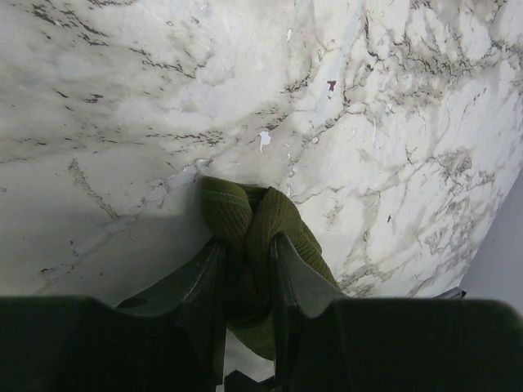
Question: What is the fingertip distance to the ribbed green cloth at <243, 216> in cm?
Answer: 2.2

